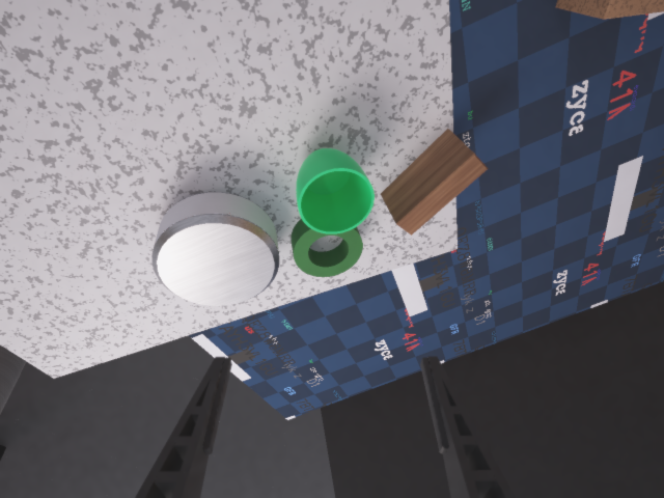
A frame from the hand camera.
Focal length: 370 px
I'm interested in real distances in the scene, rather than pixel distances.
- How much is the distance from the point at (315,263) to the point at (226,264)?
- 7.2 cm
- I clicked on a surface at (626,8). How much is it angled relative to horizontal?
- 0 degrees
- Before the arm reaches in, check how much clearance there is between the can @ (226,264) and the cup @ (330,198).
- 2.9 cm
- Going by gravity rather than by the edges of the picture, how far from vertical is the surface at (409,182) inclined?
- 0 degrees
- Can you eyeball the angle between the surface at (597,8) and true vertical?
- 0 degrees
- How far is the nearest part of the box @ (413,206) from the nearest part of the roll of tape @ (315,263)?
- 2.9 cm
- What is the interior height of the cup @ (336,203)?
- 3.8 cm
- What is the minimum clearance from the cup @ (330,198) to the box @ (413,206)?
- 2.5 cm
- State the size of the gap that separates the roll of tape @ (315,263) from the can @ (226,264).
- 1.1 cm
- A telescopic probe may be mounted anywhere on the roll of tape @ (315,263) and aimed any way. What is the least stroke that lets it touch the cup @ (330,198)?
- 1.0 cm
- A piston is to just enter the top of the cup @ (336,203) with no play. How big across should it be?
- 4.5 cm
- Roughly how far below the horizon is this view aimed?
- 48 degrees
